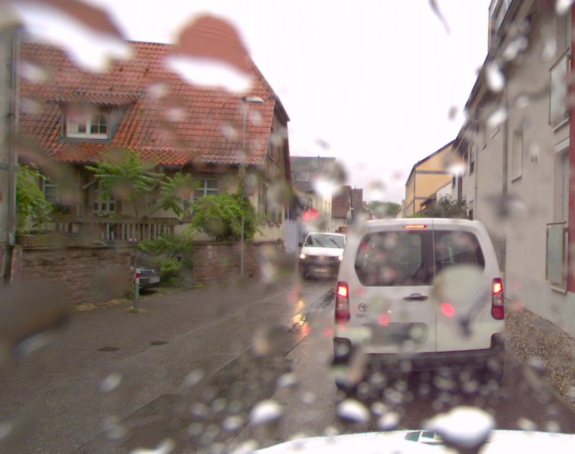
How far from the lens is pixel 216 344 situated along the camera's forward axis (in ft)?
27.2

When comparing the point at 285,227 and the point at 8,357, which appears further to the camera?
the point at 285,227

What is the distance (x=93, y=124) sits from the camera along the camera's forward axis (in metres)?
21.9

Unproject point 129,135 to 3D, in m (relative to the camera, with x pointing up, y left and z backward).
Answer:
(3.38, 5.44, -21.81)

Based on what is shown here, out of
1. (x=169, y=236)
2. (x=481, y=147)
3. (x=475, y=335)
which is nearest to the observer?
(x=475, y=335)

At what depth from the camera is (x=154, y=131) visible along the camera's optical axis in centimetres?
2186

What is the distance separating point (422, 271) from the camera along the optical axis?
194 inches

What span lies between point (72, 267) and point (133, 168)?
3.08 metres

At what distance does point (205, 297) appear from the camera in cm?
1432

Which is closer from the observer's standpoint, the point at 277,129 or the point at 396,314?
the point at 396,314

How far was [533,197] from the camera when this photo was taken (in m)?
10.0

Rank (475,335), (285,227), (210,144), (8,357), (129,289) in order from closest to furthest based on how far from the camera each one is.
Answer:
(475,335), (8,357), (129,289), (210,144), (285,227)

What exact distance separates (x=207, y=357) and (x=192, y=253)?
11.4m

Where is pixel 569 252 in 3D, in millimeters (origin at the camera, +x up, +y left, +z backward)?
(-400, -4528, -7406)

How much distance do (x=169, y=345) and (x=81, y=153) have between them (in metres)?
13.7

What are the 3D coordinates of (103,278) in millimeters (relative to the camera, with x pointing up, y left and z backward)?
(-1130, 3738, -12911)

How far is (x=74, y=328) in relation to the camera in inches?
378

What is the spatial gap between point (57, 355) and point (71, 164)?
42.1 ft

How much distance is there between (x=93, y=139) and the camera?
21.7 meters

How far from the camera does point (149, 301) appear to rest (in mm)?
13237

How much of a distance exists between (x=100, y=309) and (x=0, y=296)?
1.89 meters

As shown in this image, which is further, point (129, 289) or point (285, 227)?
point (285, 227)

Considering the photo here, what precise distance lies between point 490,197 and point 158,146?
12.4 m
